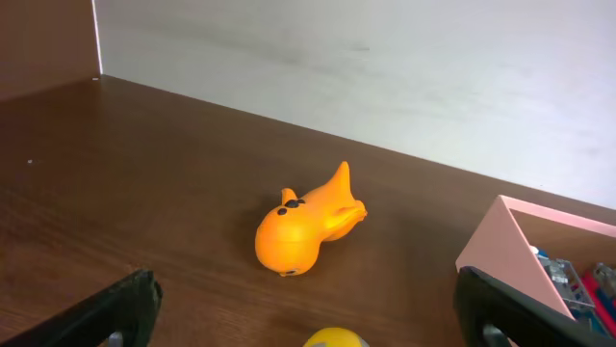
remaining gripper advance to the orange toy - 177 millimeters
lateral correction for the orange toy - 4 millimeters right
